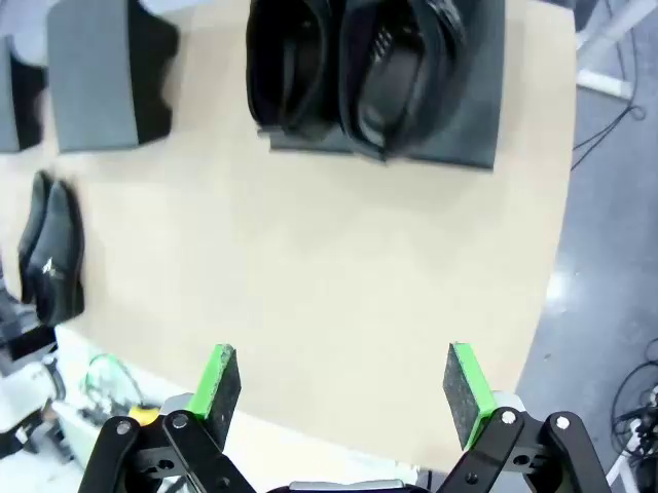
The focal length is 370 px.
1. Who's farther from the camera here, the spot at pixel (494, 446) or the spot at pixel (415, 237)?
The spot at pixel (415, 237)
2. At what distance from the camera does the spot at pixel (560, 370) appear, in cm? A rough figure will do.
~115 centimeters
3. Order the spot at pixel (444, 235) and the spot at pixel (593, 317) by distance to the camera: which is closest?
The spot at pixel (444, 235)
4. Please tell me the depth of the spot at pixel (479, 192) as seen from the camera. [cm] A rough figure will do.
~36 centimeters
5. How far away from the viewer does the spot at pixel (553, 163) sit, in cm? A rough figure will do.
~33 centimeters
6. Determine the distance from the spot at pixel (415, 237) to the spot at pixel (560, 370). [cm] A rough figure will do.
~116 centimeters
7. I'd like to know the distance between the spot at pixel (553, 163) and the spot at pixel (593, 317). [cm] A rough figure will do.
~107 centimeters
